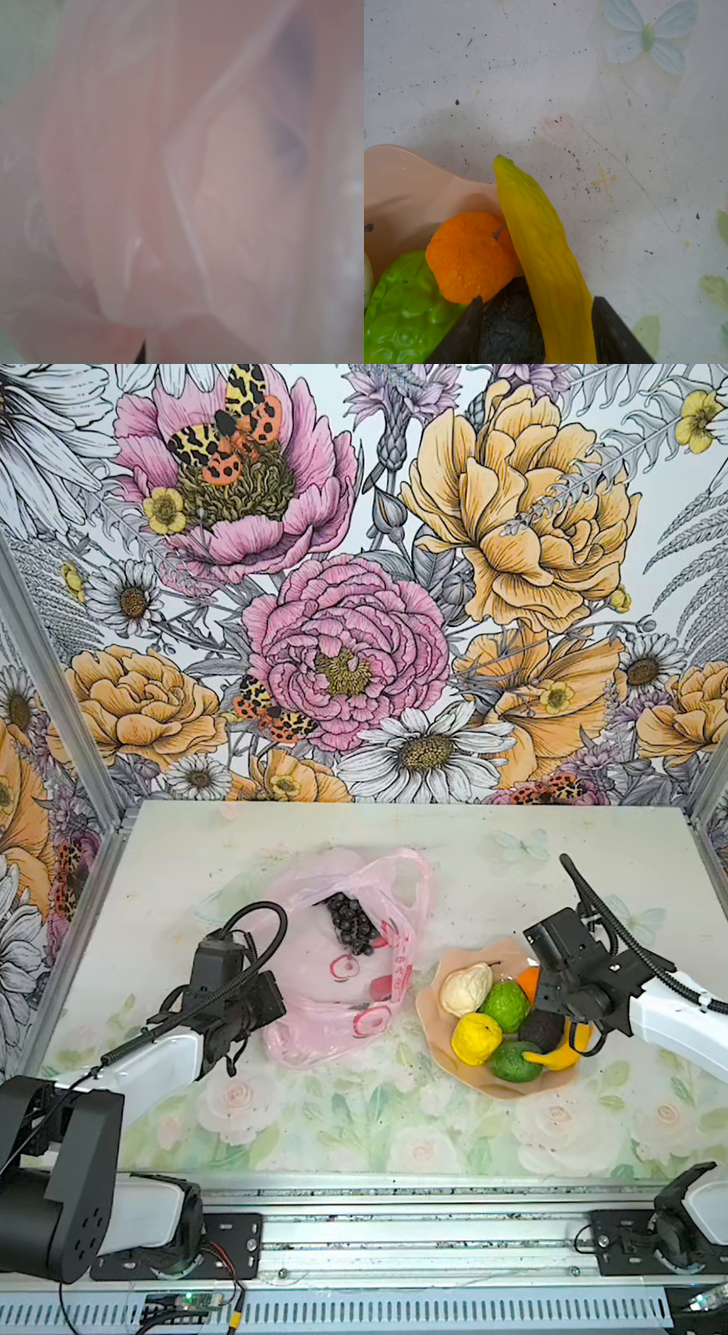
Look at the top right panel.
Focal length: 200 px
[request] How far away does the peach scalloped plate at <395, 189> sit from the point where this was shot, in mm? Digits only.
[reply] 135
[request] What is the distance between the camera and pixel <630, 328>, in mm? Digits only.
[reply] 182
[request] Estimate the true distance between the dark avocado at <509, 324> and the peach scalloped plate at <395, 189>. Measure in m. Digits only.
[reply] 0.112
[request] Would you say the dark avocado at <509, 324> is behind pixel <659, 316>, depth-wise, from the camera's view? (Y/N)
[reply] N
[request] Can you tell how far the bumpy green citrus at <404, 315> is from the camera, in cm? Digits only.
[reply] 10.5
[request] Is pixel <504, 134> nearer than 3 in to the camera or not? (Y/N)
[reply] N
